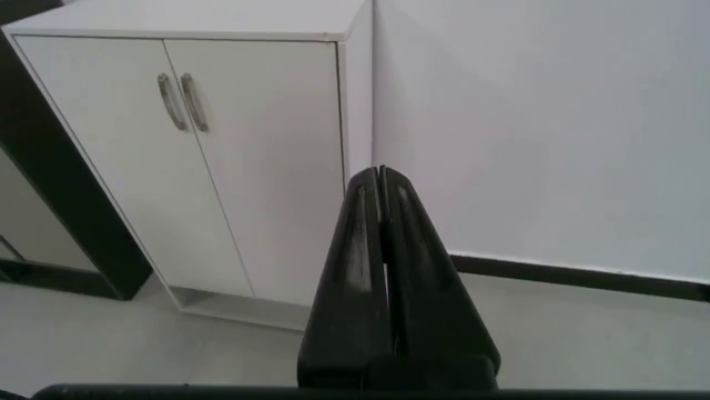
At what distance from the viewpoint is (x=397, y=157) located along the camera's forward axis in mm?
967

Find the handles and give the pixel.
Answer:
[193,102]

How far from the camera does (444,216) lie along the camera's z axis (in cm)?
108.7
